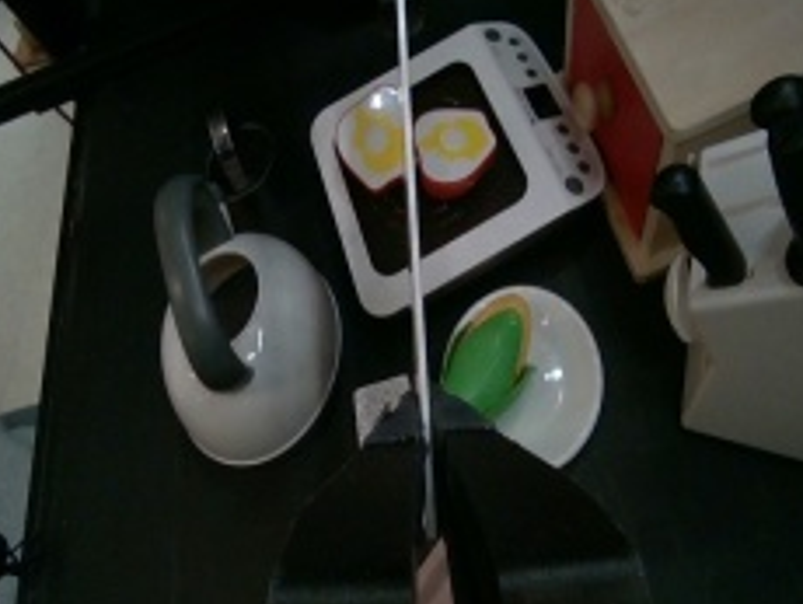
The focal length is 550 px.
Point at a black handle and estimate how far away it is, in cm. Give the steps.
Pixel: (679, 190)
Edge pixels: (663, 170), (737, 280)
Span in the image = √((737 - 663)² + (280 - 170)²) = 133 px
Actual span ≈ 5.9 cm
Distance = focal length × actual span / span in the image = 550 × 5.9 / 133 = 24.4 cm
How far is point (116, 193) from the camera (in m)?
0.528
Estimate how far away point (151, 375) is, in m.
0.445
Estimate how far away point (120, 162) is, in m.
0.544
